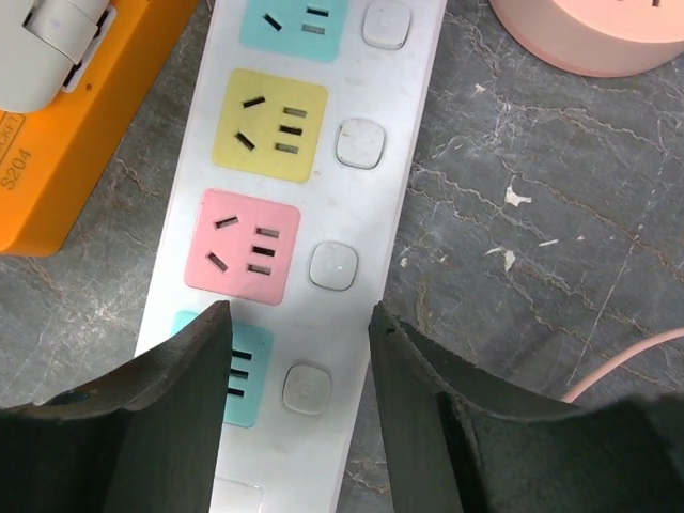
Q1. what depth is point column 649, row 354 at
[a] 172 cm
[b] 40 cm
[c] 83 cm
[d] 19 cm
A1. d

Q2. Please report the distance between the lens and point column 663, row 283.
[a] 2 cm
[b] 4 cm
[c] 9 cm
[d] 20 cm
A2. d

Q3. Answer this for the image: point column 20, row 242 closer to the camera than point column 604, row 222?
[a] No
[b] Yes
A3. b

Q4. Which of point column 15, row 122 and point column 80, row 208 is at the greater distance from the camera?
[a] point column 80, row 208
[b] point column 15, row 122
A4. a

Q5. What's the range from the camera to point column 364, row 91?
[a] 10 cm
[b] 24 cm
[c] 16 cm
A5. c

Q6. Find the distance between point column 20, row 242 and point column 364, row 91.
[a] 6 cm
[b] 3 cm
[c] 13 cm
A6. c

